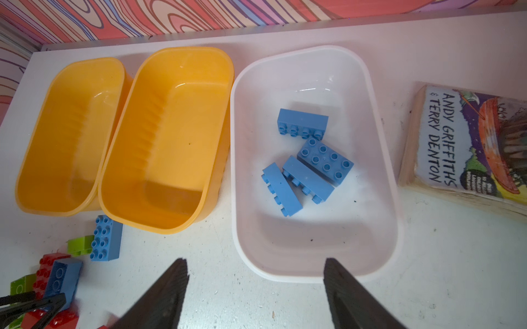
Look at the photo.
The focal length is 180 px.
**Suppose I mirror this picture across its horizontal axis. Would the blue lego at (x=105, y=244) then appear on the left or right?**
left

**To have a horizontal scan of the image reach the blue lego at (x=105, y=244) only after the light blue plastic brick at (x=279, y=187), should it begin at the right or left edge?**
right

